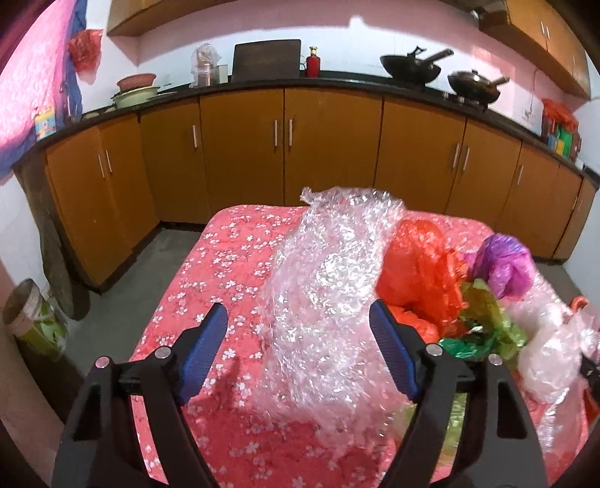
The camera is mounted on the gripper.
Comparing the point at <218, 397> with the point at <427, 73>, the object at greater depth is the point at <427, 73>.
Measured point to point, the point at <218, 397> and the point at <427, 73> are 124.5 centimeters apart.
In the depth comparison of the point at <247, 153> and the point at <324, 262>, the closer one is the point at <324, 262>.
The depth of the point at <121, 234> is 88.0 centimeters.
Along the optical axis, the point at <107, 208> is offset behind the point at <486, 259> by 60.4 centimeters.
The direct distance between the point at <247, 153> and the point at <324, 262> works out to 89.8 centimeters.
